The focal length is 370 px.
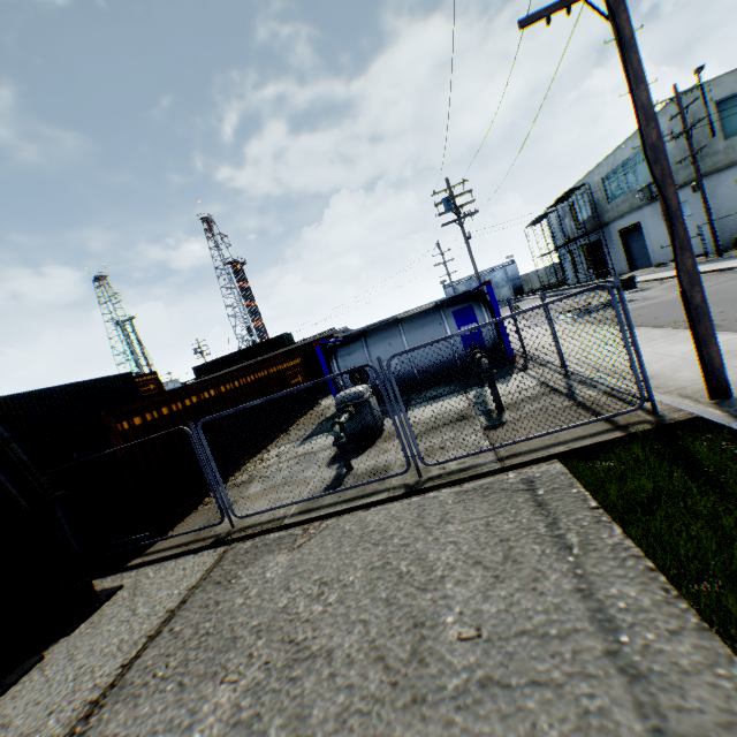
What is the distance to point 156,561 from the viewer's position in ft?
22.9

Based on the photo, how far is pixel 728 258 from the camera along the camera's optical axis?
1973 centimetres

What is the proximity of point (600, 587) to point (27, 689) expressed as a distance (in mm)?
5254

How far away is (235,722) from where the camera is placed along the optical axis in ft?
8.00

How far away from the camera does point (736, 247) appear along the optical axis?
20750 millimetres

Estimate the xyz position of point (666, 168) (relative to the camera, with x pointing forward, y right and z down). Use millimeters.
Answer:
(5051, 4080, -2738)

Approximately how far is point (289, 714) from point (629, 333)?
6101 millimetres

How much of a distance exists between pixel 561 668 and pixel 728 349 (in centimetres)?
810

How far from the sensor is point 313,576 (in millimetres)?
3742

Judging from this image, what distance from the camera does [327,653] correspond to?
2.73 meters

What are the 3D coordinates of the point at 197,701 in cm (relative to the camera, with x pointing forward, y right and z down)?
(271, -126, 246)

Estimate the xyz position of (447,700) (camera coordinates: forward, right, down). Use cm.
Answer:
(211, 45, 190)

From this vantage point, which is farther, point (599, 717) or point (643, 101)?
point (643, 101)

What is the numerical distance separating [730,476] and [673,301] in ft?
46.3

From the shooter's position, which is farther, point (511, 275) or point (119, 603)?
point (511, 275)

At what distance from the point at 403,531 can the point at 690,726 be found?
8.41ft

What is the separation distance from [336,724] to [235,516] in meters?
5.41

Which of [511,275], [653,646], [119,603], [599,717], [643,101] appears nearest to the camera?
[599,717]

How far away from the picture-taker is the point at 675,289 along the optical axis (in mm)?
17219

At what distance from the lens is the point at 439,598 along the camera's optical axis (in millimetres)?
2877

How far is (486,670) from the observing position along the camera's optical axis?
2.20 meters

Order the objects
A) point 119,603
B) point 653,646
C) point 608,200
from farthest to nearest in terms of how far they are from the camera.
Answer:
point 608,200
point 119,603
point 653,646
